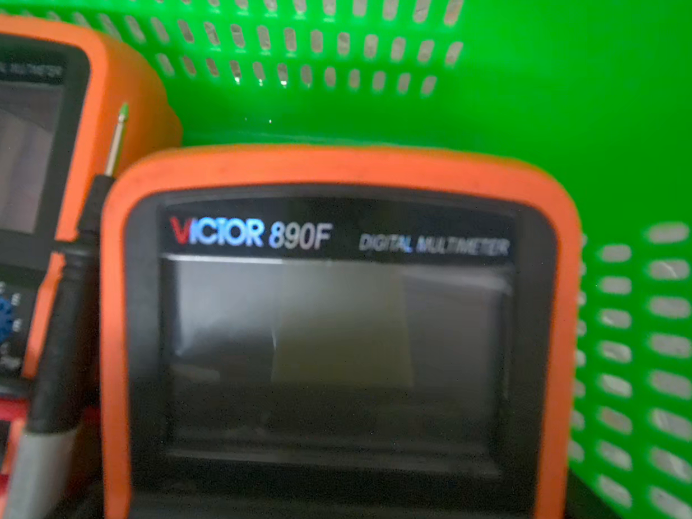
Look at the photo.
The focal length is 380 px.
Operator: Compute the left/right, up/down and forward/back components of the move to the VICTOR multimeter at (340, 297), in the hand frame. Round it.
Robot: Right 0 inches, up 2 inches and back 0 inches.
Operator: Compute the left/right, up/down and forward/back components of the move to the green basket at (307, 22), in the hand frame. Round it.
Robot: Left 0 inches, up 4 inches and forward 3 inches.
